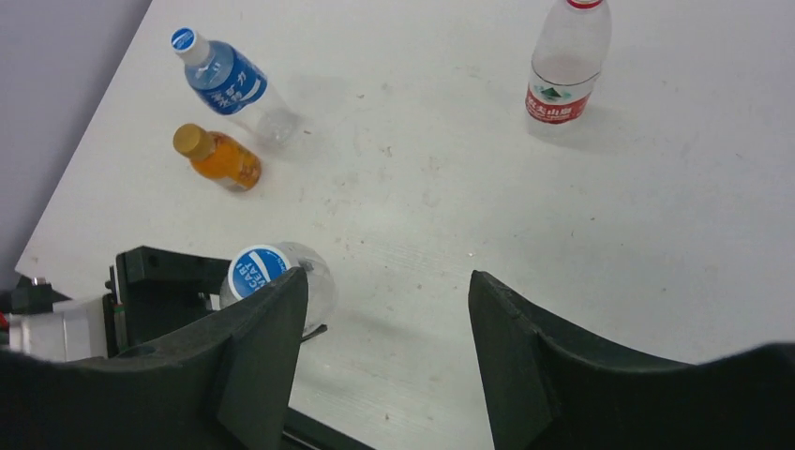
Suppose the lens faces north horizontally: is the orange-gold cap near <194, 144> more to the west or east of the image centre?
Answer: west
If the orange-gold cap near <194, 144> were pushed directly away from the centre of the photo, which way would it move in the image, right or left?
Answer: left
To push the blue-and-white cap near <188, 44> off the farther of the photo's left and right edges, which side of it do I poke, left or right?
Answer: left
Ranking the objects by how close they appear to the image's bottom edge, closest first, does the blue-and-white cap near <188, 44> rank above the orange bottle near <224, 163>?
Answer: no
